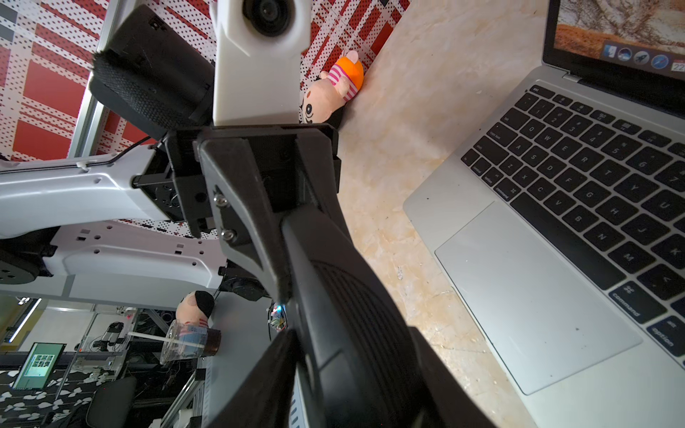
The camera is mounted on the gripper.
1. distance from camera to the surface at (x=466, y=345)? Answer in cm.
23.1 centimeters.
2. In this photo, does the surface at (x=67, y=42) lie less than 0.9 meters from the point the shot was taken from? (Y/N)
Y.
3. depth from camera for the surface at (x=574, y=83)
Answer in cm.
22.9 centimeters.
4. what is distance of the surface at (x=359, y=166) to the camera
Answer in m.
0.461 meters.
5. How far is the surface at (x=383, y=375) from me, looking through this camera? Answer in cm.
5.7 centimeters.
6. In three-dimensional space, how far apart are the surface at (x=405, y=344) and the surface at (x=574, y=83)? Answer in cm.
30.2 centimeters.
